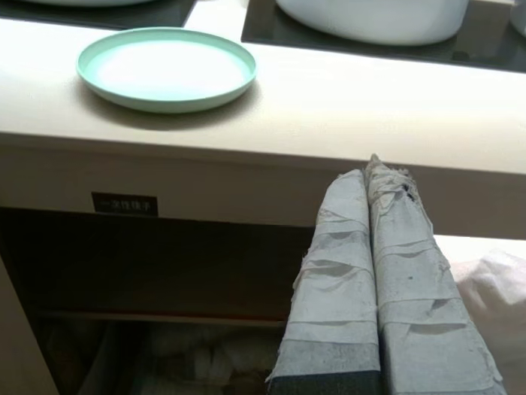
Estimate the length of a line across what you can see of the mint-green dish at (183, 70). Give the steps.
Physical size: about 19.4 cm
Edges: (77, 70), (255, 70)
Size in pixels = 255 - 77 = 178 px
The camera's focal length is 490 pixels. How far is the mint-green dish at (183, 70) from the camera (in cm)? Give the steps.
Depth = focal length * physical size / size in pixels = 490 * 19.4 / 178 = 53.4 cm
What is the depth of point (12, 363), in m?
0.681
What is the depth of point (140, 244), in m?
0.912
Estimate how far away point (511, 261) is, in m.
0.824
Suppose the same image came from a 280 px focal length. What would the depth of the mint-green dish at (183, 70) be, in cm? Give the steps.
Depth = focal length * physical size / size in pixels = 280 * 19.4 / 178 = 30.5 cm
